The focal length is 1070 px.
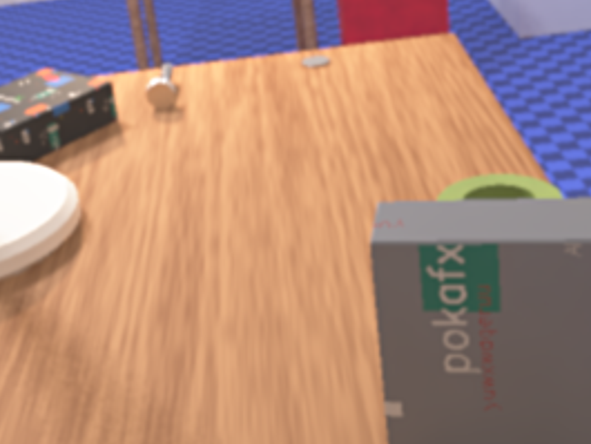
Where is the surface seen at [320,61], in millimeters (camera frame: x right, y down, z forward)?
(17, -111, 736)

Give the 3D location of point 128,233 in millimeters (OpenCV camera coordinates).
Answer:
(-85, 5, 536)

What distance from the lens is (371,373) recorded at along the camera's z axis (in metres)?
0.413

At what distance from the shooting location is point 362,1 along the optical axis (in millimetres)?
2379

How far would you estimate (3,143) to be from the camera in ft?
2.009

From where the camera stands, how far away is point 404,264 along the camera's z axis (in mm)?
327

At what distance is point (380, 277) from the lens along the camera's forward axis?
1.084ft

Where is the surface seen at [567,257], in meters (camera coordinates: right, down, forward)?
(0.078, 0.010, 0.317)

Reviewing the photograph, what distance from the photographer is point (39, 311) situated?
477mm

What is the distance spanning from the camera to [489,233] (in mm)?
323

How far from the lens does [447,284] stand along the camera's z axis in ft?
1.076

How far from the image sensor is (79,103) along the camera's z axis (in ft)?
2.132
